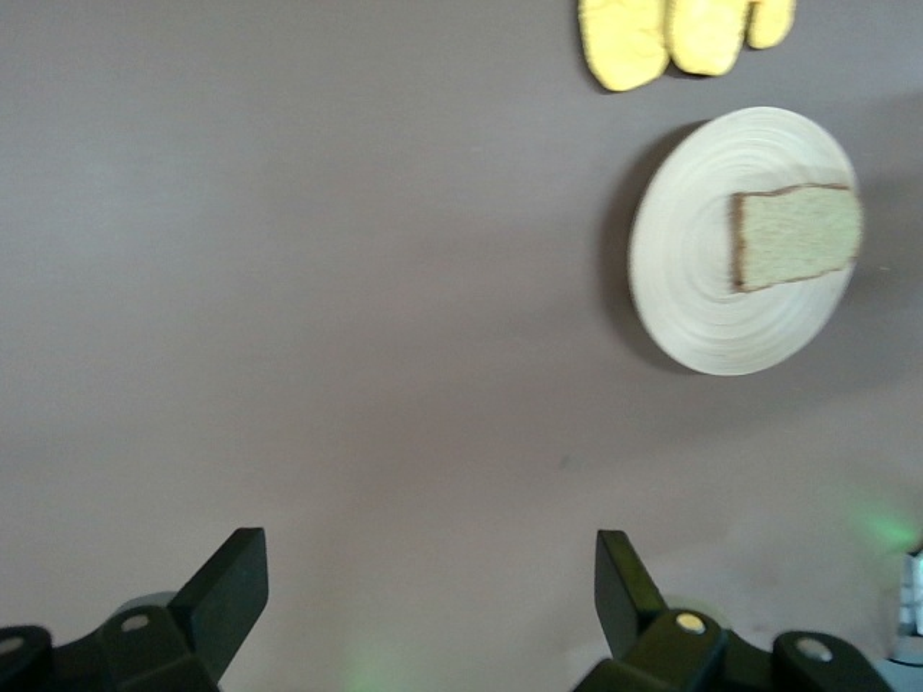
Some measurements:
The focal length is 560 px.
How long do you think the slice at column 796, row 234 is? 15.4 cm
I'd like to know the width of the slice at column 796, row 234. 10.8 cm
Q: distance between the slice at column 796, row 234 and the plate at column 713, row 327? 14.1 cm
